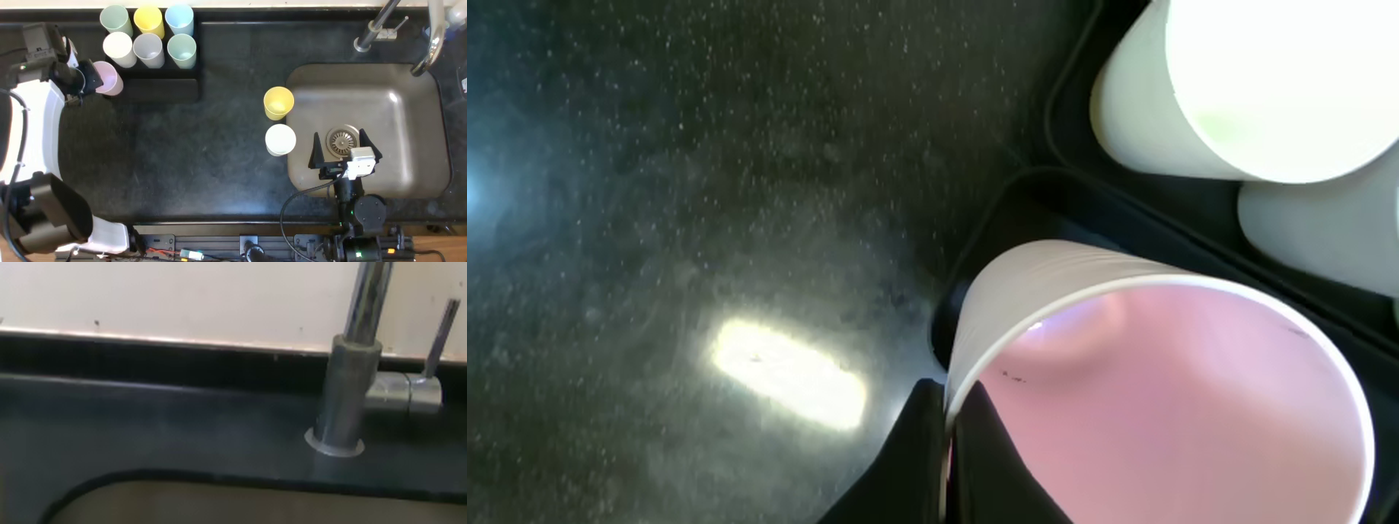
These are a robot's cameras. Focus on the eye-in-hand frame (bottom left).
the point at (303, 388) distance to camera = 20.6 in
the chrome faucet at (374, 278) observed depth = 14.8 in
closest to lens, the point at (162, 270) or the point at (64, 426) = the point at (64, 426)
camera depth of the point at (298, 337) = 20.7 in
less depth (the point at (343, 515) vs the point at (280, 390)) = the point at (343, 515)
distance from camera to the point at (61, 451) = 15.2 in
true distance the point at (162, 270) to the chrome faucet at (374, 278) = 8.2 in
